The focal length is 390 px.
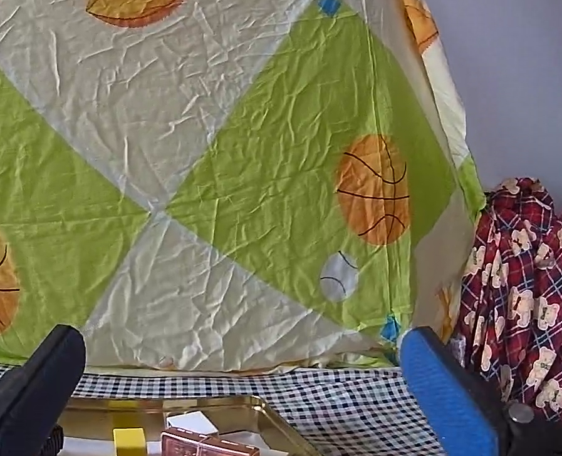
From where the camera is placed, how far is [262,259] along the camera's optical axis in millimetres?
487

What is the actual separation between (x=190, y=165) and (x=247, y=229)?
106 mm

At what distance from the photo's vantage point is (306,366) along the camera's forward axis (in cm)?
51.5

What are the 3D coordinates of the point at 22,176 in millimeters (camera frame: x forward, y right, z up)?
(367, -294, 58)

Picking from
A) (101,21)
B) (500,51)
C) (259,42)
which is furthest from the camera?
(500,51)

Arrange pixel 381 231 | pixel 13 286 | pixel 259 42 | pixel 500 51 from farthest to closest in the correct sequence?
pixel 500 51, pixel 381 231, pixel 259 42, pixel 13 286

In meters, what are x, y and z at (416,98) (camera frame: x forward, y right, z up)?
(0.608, 0.236, 0.219)

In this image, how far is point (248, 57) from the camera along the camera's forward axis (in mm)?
481

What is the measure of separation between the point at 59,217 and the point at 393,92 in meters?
0.515

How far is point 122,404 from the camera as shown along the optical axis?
0.933 ft

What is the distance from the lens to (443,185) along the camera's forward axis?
0.641 metres

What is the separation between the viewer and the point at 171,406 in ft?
0.990

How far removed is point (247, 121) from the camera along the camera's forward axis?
479mm

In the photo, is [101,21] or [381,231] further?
[381,231]

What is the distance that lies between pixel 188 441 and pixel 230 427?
88 mm

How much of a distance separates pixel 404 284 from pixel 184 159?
361 millimetres

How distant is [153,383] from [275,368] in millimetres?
164

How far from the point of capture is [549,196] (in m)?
0.704

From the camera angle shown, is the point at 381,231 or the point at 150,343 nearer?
the point at 150,343

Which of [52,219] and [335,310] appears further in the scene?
[335,310]

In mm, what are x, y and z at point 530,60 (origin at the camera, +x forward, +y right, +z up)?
(733, 625, 398)

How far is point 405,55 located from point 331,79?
17.9cm

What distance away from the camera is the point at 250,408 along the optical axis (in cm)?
32.5
